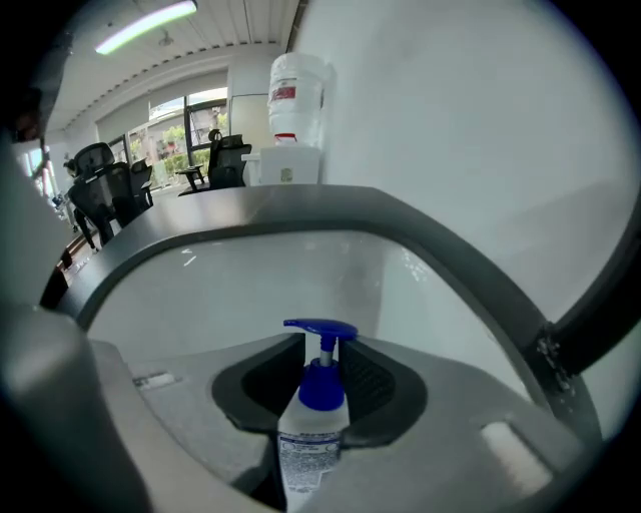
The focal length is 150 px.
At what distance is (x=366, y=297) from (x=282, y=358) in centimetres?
11.5

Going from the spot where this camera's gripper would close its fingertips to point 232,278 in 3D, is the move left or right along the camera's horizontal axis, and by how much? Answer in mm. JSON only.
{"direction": "left", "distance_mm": 77}

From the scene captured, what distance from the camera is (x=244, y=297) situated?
0.448 ft

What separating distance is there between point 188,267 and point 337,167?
0.570 meters

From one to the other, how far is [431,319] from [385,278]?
64 mm

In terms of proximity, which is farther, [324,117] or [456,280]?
[324,117]

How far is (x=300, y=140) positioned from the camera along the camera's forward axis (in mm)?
603

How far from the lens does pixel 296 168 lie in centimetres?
64.1

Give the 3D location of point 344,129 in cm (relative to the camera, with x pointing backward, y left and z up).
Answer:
(-42.5, -7.7, 43.9)

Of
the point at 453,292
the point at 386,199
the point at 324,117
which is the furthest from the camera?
the point at 324,117

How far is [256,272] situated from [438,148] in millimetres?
307

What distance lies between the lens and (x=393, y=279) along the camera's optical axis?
0.513 feet

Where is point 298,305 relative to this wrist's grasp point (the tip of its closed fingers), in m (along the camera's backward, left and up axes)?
(-0.047, 0.017, 0.003)

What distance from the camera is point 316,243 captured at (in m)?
0.153

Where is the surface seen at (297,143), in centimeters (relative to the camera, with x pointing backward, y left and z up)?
(-59.7, 10.9, 52.5)

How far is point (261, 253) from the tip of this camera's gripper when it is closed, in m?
0.083

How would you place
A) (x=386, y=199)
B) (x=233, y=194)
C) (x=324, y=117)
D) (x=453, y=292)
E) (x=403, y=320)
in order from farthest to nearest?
(x=324, y=117), (x=386, y=199), (x=233, y=194), (x=403, y=320), (x=453, y=292)

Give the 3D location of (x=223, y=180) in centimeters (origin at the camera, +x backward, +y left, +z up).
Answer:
(-129.7, 100.5, 78.9)

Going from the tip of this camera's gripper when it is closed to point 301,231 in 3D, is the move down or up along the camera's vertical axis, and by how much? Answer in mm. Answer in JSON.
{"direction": "up", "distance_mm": 79}

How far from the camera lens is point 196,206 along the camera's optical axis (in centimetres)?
17.6

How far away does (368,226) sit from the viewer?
168 mm

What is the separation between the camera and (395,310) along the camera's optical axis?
14.9 centimetres

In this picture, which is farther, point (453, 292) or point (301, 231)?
point (301, 231)

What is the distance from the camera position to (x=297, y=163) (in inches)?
24.71

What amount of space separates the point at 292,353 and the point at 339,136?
63.6 centimetres

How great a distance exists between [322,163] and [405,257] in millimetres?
690

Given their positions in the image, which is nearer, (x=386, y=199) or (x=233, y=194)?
(x=233, y=194)
